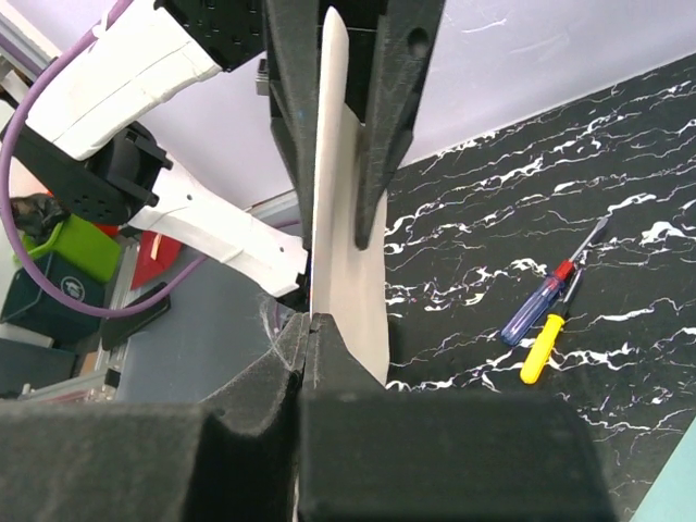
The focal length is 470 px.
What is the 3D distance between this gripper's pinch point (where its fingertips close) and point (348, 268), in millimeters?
34

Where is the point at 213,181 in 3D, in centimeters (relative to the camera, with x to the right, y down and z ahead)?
(-25.0, -14.9, 87.3)

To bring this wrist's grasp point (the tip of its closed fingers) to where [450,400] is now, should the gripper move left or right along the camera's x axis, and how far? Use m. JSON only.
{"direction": "right", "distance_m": 0.019}

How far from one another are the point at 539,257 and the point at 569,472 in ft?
1.996

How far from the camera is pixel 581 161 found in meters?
0.641

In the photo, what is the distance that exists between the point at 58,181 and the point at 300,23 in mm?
325

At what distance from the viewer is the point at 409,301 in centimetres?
64.7

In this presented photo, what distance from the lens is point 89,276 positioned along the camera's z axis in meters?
2.325

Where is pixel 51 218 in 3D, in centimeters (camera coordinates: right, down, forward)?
(-146.0, -21.2, 227.0)

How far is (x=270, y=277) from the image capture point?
545mm

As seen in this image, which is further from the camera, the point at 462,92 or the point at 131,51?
the point at 462,92

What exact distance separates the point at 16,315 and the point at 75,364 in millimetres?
345

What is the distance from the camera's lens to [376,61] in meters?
0.177

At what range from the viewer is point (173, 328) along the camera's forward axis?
848 mm

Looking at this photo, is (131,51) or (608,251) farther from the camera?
(608,251)

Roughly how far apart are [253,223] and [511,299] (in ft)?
1.060

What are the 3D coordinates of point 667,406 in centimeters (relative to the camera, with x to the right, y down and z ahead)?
(30.5, 13.9, 45.3)

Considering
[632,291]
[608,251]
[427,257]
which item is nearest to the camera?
[632,291]

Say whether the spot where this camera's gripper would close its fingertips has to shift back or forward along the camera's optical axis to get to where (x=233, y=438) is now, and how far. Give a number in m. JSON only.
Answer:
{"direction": "back", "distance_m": 0.106}

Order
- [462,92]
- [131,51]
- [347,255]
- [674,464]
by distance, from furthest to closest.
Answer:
[462,92]
[674,464]
[131,51]
[347,255]

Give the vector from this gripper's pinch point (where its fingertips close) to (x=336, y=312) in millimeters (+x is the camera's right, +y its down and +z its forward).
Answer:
(8, -1, 18)

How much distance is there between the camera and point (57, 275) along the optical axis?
2.168 meters

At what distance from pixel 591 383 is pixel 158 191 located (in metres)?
0.480

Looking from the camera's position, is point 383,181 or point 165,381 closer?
point 383,181

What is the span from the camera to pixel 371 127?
17.9 cm

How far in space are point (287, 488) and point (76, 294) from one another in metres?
2.520

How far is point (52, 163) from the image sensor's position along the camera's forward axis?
0.381m
